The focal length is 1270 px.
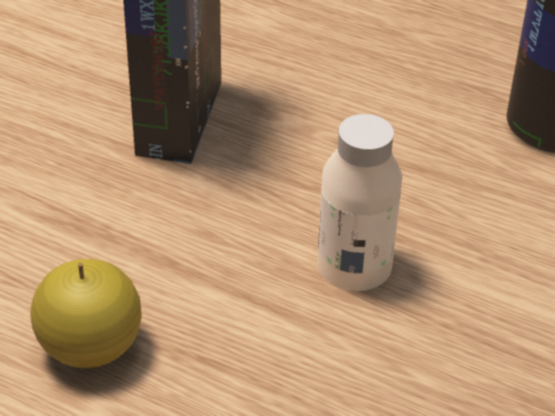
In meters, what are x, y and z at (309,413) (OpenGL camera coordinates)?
(0.017, -0.111, -0.680)

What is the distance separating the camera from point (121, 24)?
940mm

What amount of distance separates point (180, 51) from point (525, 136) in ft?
0.788

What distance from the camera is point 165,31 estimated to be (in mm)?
757

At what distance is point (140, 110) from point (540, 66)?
0.834 feet

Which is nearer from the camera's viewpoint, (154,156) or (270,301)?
(270,301)

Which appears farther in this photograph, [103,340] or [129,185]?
[129,185]

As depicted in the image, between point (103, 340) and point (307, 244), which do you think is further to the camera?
point (307, 244)

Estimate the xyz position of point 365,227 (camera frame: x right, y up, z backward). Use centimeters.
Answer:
(4.9, -1.1, -71.1)

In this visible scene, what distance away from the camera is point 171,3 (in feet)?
2.437

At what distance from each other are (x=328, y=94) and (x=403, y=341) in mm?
229

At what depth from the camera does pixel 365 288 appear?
0.746 meters

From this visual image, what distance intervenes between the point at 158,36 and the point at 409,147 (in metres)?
0.190

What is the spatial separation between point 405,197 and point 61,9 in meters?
0.318

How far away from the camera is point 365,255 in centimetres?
72.6

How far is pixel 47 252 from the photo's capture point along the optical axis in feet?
2.510

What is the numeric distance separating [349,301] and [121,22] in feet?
1.048

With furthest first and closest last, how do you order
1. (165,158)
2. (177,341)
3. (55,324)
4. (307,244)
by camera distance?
(165,158), (307,244), (177,341), (55,324)

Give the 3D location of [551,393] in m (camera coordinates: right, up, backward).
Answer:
(0.150, -0.101, -0.694)

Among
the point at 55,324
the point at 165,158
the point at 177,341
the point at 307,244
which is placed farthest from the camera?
the point at 165,158

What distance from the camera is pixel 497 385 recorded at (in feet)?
2.286

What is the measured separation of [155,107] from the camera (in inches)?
31.46

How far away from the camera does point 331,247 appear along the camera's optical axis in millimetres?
731
